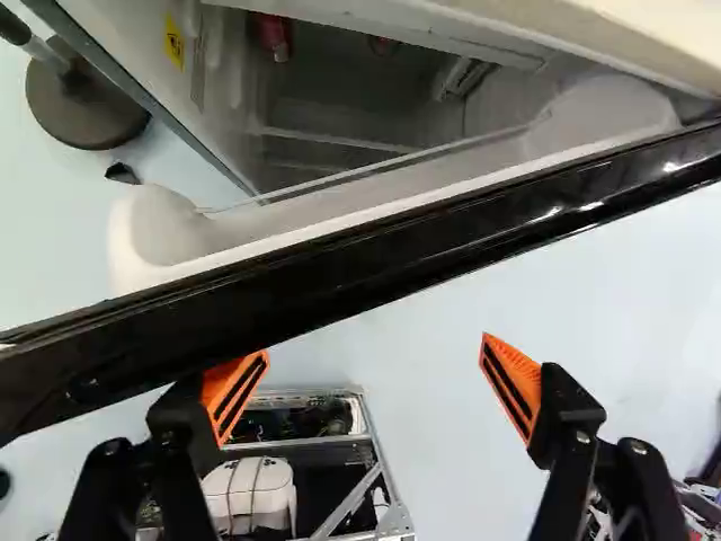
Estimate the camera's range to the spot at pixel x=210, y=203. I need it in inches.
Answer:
32.0 inches.
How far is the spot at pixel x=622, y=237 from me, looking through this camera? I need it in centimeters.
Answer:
112.5 centimeters.
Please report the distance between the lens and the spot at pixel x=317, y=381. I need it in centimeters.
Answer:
92.4 centimeters.
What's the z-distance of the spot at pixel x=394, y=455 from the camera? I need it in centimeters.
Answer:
101.0 centimeters.
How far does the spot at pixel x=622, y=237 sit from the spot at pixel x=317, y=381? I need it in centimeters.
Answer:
137.3 centimeters.
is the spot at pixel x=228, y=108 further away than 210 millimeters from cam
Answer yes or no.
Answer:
Yes.
